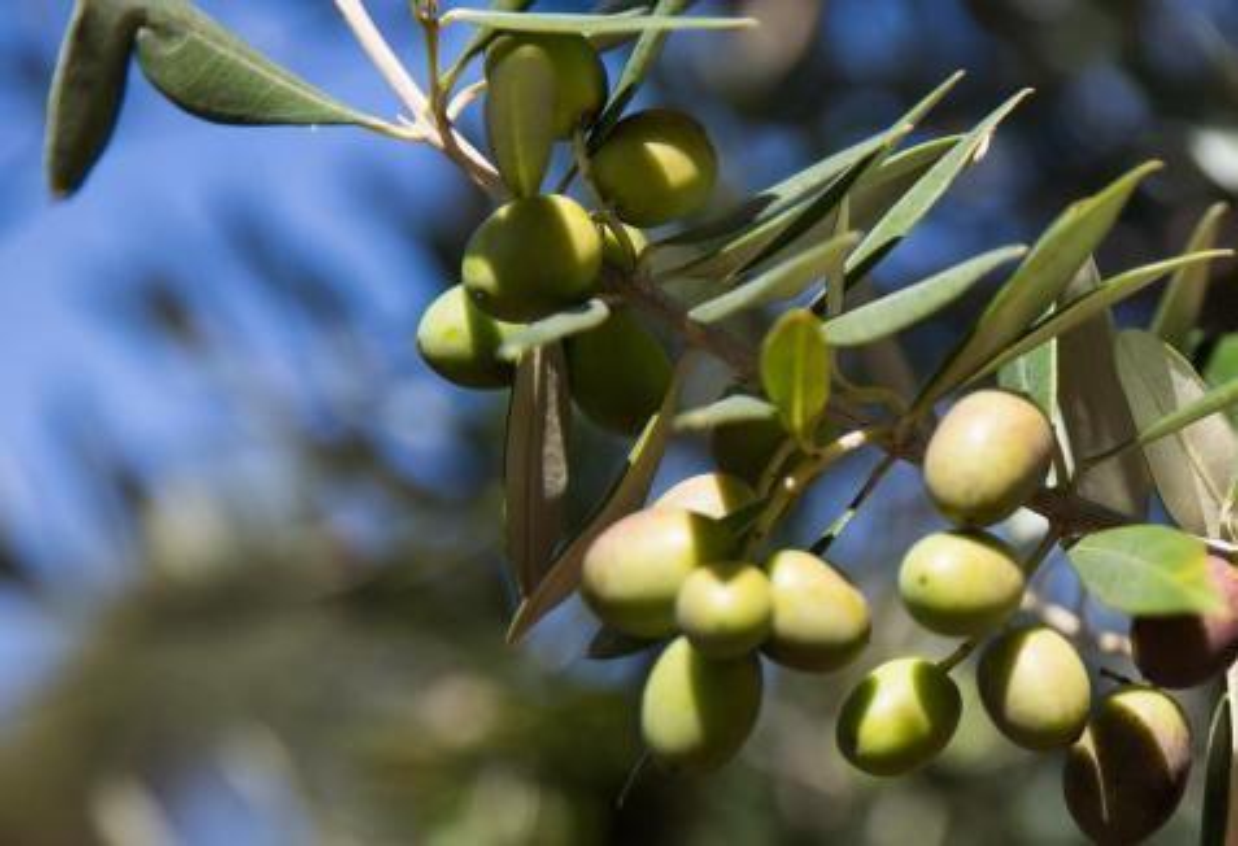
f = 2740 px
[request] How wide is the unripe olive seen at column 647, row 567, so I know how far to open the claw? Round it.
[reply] I'd put it at 0.02 meters.
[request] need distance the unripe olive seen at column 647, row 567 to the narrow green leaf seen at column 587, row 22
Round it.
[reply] Estimated: 0.08 meters.
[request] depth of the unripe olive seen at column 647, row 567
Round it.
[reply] That's 0.37 meters.
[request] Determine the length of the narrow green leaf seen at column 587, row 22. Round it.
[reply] Roughly 0.04 meters.
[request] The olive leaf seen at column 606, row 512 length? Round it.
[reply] Roughly 0.05 meters.
